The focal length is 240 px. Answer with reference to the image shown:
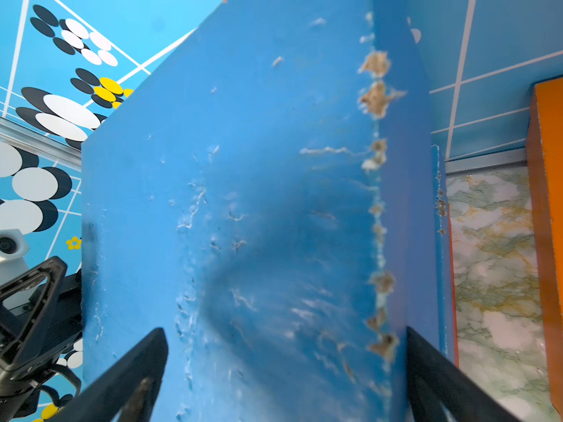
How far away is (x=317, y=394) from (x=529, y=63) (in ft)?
1.246

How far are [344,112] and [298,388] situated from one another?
0.091 meters

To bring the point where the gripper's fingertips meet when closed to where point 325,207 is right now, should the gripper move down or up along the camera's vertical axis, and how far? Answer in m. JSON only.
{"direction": "up", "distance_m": 0.050}

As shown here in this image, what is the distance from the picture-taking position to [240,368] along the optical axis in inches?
4.10

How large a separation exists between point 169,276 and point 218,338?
0.167 feet

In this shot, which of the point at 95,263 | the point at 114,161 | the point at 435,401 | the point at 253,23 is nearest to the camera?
the point at 435,401

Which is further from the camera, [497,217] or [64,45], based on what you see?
[497,217]

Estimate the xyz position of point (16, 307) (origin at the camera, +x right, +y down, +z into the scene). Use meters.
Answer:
(-0.235, 0.080, 0.204)

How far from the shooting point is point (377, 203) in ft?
0.232

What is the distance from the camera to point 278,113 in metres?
0.088

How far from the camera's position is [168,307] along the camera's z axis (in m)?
0.140

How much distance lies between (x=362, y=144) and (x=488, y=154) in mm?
451

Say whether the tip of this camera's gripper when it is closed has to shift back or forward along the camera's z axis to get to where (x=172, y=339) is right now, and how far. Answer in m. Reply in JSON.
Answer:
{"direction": "forward", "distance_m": 0.041}

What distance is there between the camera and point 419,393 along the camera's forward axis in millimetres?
79

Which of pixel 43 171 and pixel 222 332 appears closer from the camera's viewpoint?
pixel 222 332

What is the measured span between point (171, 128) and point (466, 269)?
428mm

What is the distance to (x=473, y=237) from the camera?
37.0 cm

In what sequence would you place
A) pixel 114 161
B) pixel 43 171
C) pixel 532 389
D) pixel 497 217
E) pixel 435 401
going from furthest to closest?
pixel 43 171
pixel 497 217
pixel 532 389
pixel 114 161
pixel 435 401

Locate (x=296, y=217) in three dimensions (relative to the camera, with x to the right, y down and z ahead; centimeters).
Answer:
(0.6, 0.2, 8.8)

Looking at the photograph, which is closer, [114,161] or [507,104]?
[114,161]

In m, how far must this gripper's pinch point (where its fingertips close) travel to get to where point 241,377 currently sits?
0.026

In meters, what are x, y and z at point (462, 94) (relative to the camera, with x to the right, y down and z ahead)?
(0.233, -0.141, 0.309)

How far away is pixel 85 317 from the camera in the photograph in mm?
243

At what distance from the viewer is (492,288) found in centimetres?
34.0

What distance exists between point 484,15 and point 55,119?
0.706 m

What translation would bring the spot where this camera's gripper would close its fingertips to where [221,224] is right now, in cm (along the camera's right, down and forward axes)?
(-2.6, -4.3, 1.5)

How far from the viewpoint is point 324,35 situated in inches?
3.05
